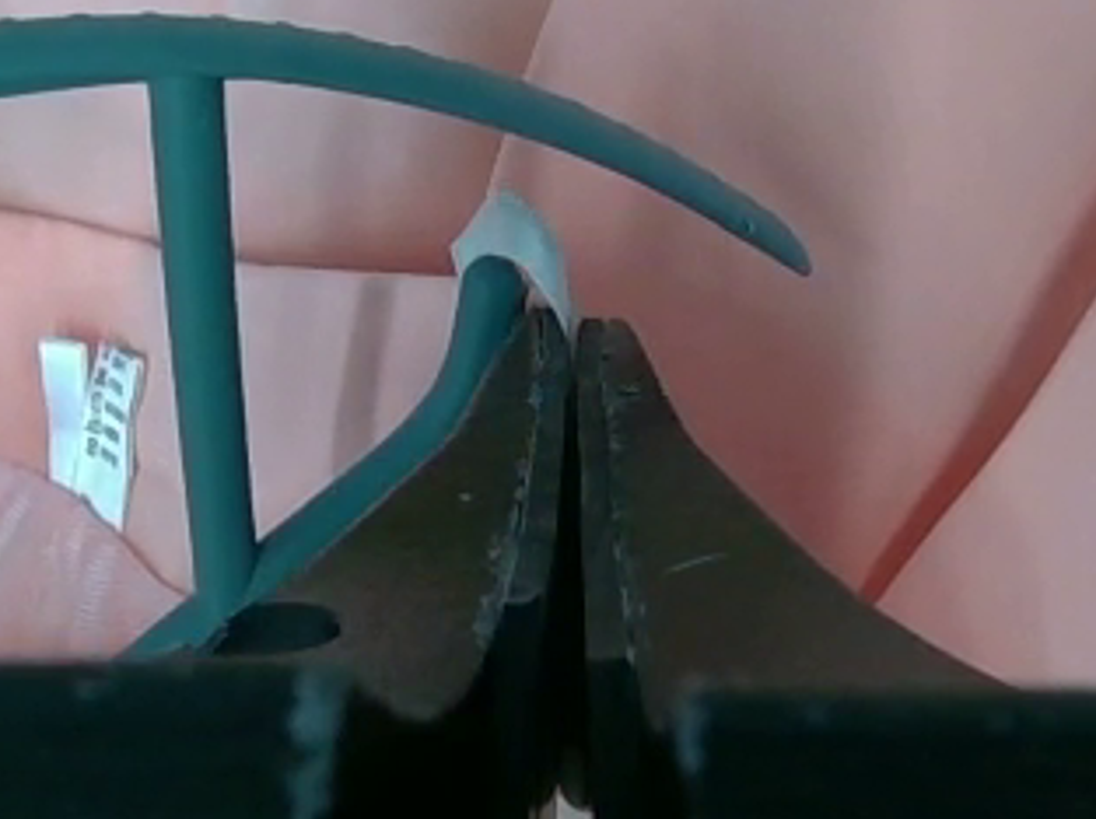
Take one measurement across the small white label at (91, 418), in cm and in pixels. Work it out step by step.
Real span ≈ 3.1 cm
Endpoints: (91, 344), (91, 502)
Apparent span = 502 − 344 = 158 px
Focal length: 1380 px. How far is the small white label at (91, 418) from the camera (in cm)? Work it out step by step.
Distance from the camera = focal length × real span ÷ apparent span = 1380 × 3.1 ÷ 158 = 27.1 cm
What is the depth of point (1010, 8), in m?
0.20
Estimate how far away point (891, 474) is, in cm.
20.0
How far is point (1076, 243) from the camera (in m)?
0.19
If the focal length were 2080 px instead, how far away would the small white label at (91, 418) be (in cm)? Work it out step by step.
Distance from the camera = focal length × real span ÷ apparent span = 2080 × 3.1 ÷ 158 = 40.8 cm
